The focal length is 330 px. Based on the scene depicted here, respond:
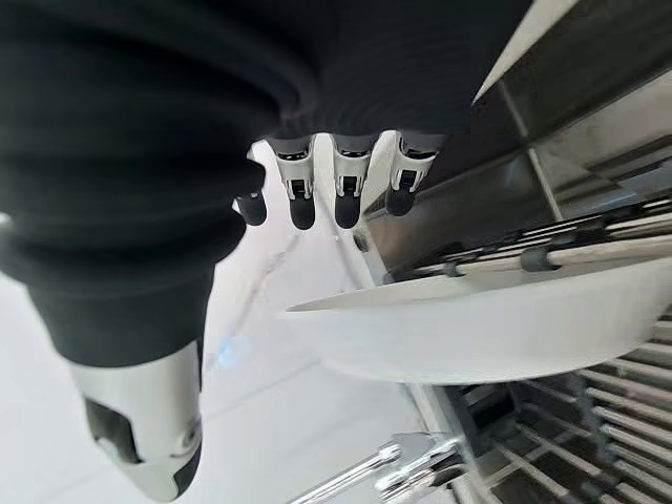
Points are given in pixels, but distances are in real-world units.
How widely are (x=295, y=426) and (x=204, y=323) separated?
52.1 centimetres

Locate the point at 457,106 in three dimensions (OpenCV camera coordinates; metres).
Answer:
(0.035, -0.041, 0.084)

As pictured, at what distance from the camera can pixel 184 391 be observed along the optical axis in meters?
0.075

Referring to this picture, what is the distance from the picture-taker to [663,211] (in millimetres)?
119

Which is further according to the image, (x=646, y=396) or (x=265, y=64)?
(x=646, y=396)

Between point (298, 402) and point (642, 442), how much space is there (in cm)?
41.5

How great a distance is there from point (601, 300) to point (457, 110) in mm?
72

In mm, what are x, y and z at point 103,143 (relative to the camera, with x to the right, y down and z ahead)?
(-28, -16, 42)

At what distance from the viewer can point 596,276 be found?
0.100 metres

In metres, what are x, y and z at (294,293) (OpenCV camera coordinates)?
(-0.042, 0.040, 0.542)

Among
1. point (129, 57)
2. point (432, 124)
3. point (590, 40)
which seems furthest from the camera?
point (590, 40)

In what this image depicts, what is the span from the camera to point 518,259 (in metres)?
0.146

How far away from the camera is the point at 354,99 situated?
3.03 inches

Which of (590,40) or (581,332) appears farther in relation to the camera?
(590,40)

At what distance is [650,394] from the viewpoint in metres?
0.229

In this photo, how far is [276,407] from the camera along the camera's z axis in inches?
21.11

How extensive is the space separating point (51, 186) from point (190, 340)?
0.039 metres

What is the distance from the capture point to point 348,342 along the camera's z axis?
0.154 metres

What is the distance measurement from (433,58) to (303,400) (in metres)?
0.540

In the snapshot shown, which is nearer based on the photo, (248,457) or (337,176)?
(337,176)

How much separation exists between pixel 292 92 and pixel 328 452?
0.581 m

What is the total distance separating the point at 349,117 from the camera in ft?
0.277

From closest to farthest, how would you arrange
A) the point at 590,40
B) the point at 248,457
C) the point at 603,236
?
1. the point at 603,236
2. the point at 590,40
3. the point at 248,457
